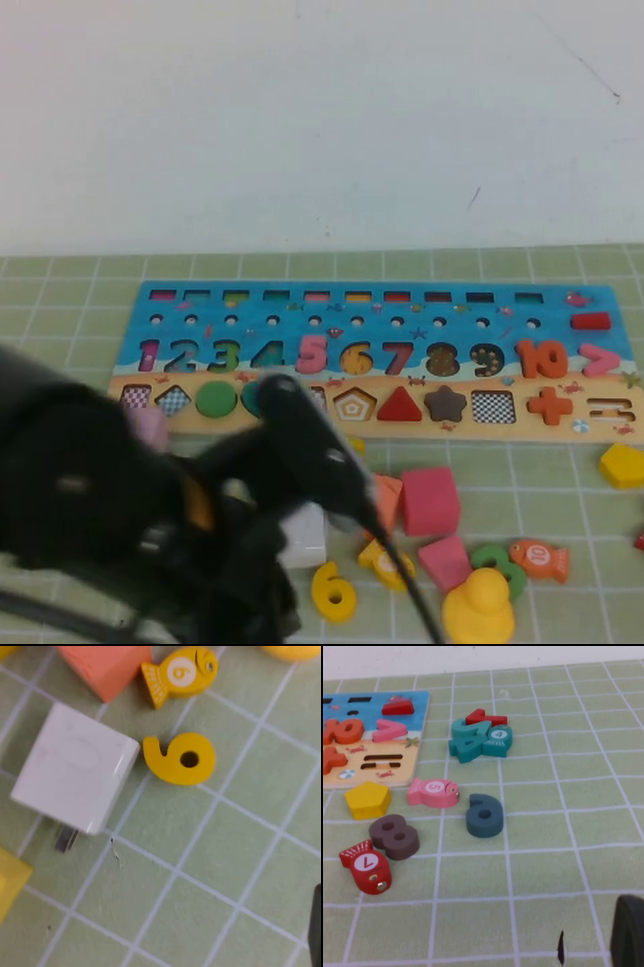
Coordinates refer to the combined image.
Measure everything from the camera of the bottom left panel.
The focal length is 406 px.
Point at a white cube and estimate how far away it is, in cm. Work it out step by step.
Position in the image: (76, 776)
Opposite edges: (53, 818), (98, 722)
Apparent size = sqrt((98 - 53)^2 + (818 - 722)^2) = 106 px
True size ≈ 5.1 cm
Distance from the camera = focal length * true size / apparent size = 406 * 5.1 / 106 = 19.5 cm
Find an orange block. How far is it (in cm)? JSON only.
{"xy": [105, 666], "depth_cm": 19.9}
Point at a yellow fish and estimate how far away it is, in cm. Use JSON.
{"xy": [178, 673], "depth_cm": 21.8}
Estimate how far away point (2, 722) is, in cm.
22.9
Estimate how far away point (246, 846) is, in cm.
23.1
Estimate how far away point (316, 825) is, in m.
0.23
